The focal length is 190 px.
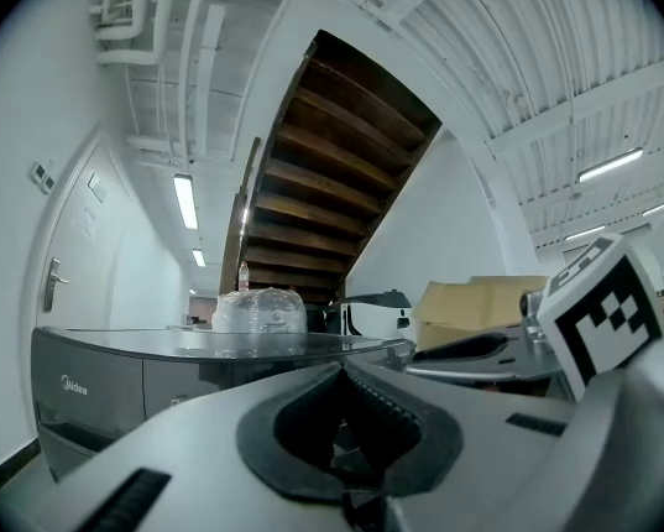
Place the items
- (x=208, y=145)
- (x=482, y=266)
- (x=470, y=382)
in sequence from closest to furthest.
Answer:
(x=470, y=382), (x=482, y=266), (x=208, y=145)

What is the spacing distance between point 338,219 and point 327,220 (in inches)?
5.15

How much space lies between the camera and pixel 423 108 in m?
1.201

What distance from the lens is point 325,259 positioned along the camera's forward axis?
2.148 meters

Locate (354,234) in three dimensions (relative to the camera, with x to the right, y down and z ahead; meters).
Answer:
(0.233, -0.334, 1.939)

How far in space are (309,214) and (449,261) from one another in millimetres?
1228

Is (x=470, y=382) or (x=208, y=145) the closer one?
(x=470, y=382)

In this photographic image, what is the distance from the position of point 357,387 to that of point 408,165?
1.895 metres

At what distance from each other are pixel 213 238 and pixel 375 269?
3051mm

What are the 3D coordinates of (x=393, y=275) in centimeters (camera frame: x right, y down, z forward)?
(60.7, 8.9, 177.2)

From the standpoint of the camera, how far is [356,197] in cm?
165.3

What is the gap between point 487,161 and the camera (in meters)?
1.454

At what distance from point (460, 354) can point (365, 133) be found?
1556 mm

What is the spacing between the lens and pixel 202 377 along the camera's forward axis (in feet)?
0.479

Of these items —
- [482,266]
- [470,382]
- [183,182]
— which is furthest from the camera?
[183,182]

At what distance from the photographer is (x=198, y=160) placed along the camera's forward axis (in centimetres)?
165.7

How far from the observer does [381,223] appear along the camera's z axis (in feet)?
6.479

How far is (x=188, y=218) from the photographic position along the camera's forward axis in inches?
87.09

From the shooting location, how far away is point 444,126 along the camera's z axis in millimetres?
1343

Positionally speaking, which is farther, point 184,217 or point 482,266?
point 184,217

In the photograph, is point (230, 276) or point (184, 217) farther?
point (184, 217)

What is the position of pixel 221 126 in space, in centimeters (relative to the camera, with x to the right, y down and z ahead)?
(-100.2, -127.1, 134.4)

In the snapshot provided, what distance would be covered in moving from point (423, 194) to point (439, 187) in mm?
167
